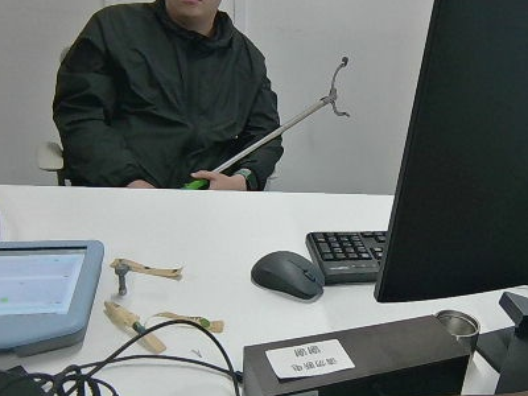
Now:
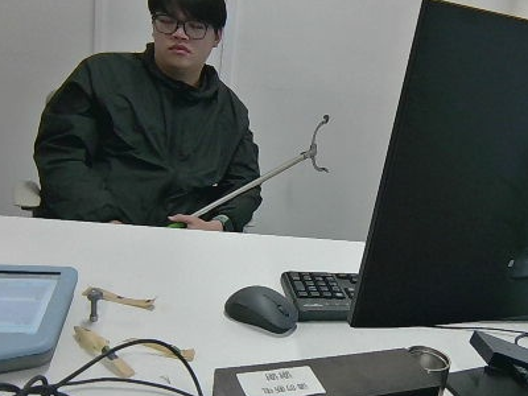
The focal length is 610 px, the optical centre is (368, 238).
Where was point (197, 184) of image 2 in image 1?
[217, 138]
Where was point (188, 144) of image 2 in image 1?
[205, 97]
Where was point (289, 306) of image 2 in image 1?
[315, 271]
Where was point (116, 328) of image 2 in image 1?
[146, 300]
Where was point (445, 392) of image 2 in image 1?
[475, 355]
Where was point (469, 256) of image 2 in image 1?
[497, 225]
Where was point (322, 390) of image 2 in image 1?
[351, 364]
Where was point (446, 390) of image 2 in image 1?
[476, 352]
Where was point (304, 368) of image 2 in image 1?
[332, 342]
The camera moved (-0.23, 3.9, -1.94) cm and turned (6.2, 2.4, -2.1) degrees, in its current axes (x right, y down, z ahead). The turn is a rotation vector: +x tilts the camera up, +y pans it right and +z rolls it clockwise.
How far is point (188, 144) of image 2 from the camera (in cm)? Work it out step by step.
In image 1: (205, 97)
Lens distortion: small
Without the rotation = (205, 97) rotated by (-6.2, -2.4, 2.1) degrees = (185, 158)
Parallax in y = 158 - 144 = 14 px
Pixels from centre = 158 - 238 = -80 px
Depth = (focal length * move down - pixels from centre * move ahead) / parallax = (610 * 3.9 - (-80) * (-1.94)) / 14 = (2379 - 155.2) / 14 = 2223.8 / 14 = 158.8 cm
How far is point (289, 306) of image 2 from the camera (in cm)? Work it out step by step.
In image 1: (315, 271)
Lens distortion: small
Without the rotation = (315, 271) rotated by (-6.2, -2.4, 2.1) degrees = (286, 336)
Parallax in y = 336 - 306 = 30 px
Pixels from centre = 336 - 238 = 98 px
Depth = (focal length * move down - pixels from centre * move ahead) / parallax = (610 * 3.9 - 98 * (-1.94)) / 30 = (2379 - (-190.12)) / 30 = 2569.12 / 30 = 85.6 cm
